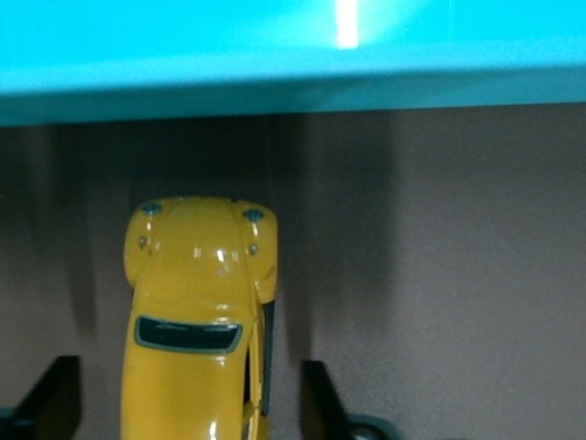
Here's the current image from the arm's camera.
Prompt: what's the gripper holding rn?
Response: nothing, the jaws aren't touching anything

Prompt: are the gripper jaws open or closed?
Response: open

Prompt: Want to know: the car at x=196, y=347 or the spot at x=192, y=13, nearer the gripper tips? Reply in plain English.
Response: Should be the car.

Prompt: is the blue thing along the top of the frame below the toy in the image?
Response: no, it's above the toy

